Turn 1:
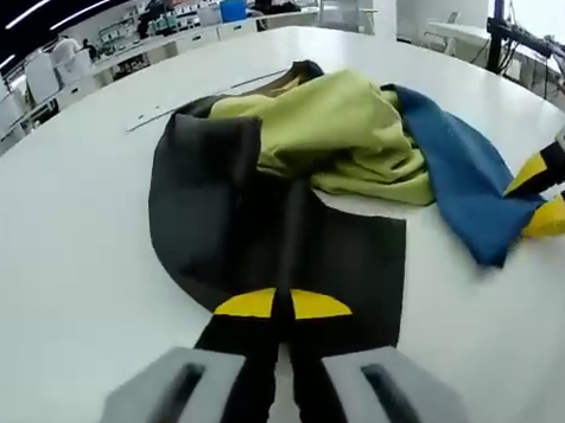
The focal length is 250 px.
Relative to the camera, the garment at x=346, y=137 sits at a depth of 5.9 inches.
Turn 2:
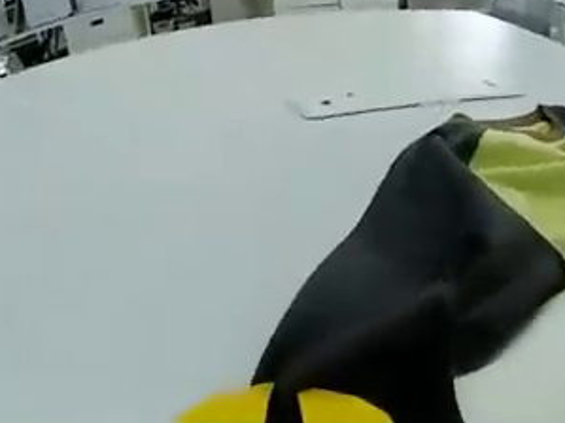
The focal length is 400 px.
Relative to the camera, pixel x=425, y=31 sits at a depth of 28.0 inches.
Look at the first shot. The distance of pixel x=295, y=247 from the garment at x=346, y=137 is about 2.9 inches.
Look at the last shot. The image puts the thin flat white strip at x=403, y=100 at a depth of 15.9 inches.
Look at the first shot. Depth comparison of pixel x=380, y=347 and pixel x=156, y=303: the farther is pixel x=156, y=303.
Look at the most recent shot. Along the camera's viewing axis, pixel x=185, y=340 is 7.3 inches out.
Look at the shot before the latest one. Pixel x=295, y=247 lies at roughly 5.3 inches from the camera.
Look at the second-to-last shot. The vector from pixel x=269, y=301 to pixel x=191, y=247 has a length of 2.4 inches.
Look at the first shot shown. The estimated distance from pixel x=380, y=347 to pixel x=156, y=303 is 5.0 inches.
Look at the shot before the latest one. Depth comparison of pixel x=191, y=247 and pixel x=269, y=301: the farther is pixel x=191, y=247.
